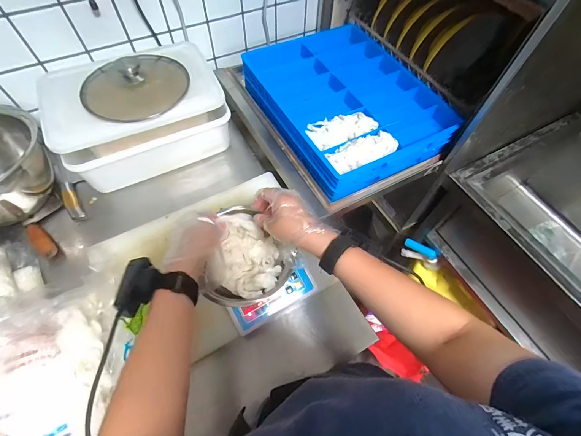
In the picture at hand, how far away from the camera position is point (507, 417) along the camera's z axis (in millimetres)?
198

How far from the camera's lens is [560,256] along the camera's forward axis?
3.093ft

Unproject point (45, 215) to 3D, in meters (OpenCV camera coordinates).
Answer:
(-0.579, -0.007, 0.709)

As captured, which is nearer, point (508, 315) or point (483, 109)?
point (483, 109)

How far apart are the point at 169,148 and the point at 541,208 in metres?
1.138

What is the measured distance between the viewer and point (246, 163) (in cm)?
83.6

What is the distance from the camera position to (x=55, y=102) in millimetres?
613

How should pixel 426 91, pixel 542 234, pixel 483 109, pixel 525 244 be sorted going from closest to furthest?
pixel 483 109
pixel 525 244
pixel 426 91
pixel 542 234

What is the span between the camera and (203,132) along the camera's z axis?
2.449 feet

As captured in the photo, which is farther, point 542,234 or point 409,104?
point 542,234

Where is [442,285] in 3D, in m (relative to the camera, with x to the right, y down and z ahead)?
(0.521, 0.230, 1.026)

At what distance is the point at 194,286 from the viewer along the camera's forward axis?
0.393 metres

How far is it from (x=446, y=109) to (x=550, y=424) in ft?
2.184

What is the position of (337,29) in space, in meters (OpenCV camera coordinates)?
(0.138, -0.556, 0.886)

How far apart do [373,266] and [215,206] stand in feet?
1.352

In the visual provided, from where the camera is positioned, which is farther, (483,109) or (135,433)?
(483,109)

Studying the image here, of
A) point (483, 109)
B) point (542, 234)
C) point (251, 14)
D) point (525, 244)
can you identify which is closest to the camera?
point (483, 109)

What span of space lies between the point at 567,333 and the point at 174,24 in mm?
1160

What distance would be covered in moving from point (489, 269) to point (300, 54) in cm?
78.9

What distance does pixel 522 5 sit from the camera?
51.8 centimetres

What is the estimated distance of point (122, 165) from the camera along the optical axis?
706 millimetres

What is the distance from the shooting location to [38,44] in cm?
64.5

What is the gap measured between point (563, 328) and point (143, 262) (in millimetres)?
860
